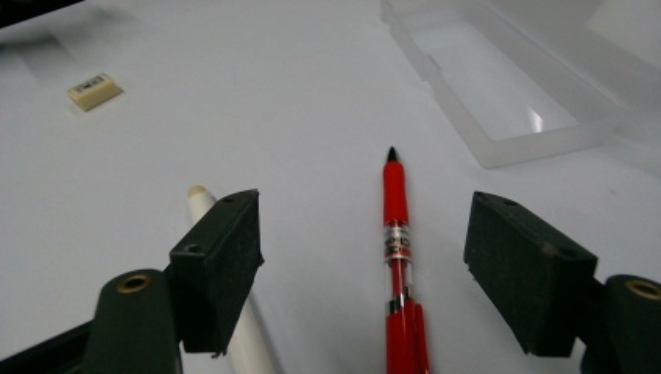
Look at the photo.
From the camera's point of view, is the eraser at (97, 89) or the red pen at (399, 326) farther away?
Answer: The eraser lies farther out.
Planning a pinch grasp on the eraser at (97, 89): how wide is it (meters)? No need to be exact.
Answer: Probably around 0.02 meters.
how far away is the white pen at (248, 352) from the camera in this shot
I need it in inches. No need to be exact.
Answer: 5 inches or so.
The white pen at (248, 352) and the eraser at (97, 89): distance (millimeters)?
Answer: approx 257 millimeters
